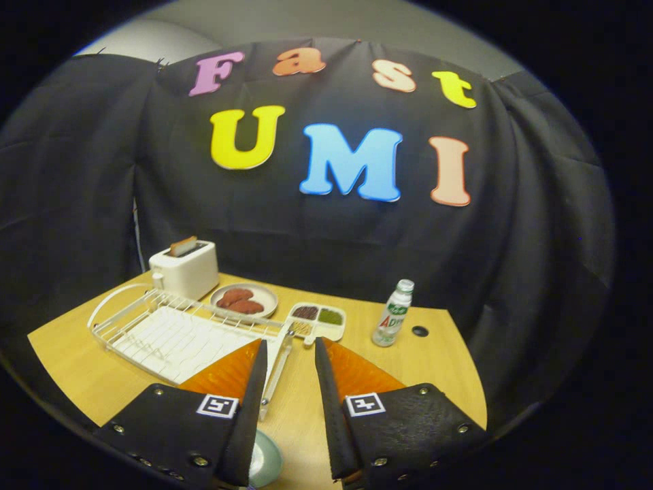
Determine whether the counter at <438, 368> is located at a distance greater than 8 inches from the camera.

Yes

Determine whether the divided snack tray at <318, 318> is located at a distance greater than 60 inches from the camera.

No

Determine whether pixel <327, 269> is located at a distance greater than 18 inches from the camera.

Yes

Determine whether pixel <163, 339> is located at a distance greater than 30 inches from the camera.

No

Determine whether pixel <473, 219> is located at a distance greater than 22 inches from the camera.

Yes

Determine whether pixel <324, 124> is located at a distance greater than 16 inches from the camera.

Yes

